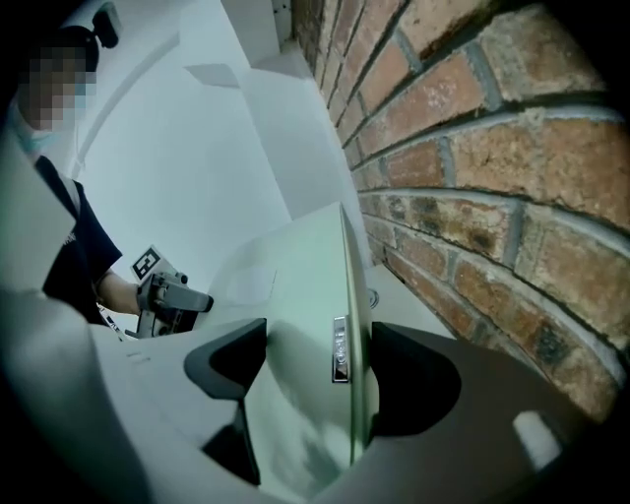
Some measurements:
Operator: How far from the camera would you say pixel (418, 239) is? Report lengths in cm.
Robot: 18.7 cm.
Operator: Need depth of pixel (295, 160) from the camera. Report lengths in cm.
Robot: 36.1 cm.
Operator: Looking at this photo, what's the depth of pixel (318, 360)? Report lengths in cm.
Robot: 7.1 cm.
